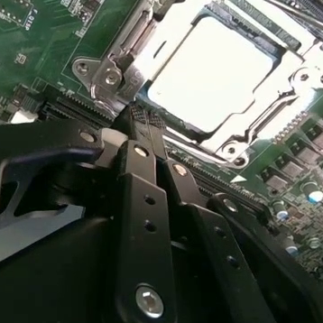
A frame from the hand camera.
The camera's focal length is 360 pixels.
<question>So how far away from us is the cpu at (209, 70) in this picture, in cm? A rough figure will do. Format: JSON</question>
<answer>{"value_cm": 15}</answer>
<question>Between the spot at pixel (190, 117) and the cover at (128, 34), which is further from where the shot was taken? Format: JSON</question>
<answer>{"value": "spot at pixel (190, 117)"}</answer>
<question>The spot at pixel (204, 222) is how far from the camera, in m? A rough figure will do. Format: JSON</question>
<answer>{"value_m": 0.10}</answer>
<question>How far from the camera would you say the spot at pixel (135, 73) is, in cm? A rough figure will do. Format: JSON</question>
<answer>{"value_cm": 15}</answer>
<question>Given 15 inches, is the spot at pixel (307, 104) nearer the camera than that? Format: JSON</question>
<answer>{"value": true}</answer>
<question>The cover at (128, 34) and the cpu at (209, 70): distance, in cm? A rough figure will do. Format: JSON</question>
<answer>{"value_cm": 4}</answer>
